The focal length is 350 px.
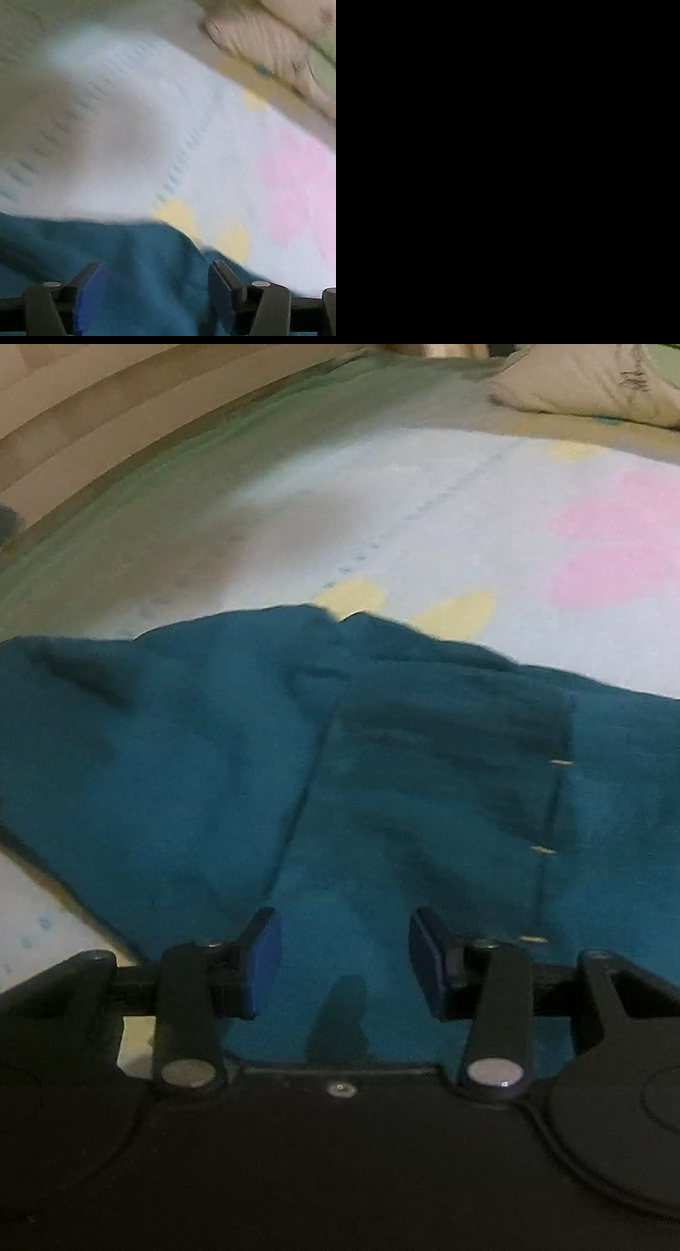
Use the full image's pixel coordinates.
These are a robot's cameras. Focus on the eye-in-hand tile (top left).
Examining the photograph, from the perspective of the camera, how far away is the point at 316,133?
2.194 feet

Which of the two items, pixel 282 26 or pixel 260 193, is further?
pixel 282 26

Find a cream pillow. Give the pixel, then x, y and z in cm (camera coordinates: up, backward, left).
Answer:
[322,48], at (25.0, -62.5, -32.1)

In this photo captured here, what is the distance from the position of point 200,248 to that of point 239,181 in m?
0.136

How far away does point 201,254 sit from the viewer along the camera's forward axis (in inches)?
13.69

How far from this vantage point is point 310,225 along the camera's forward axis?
0.486 m

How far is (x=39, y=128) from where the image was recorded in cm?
37.2

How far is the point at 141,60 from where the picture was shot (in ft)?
1.785

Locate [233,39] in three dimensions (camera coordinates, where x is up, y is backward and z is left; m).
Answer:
(0.274, -0.680, -0.139)

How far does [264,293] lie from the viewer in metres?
0.089

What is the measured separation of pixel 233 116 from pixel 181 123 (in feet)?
0.389

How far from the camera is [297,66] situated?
0.664m

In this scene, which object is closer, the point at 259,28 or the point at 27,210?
the point at 27,210

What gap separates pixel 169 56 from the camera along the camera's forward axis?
1.936 ft

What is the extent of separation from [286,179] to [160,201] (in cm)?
24.3

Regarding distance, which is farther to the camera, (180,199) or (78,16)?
(78,16)

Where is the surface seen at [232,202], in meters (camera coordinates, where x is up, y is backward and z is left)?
(-0.045, -0.441, -0.085)

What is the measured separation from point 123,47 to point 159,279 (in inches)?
15.59
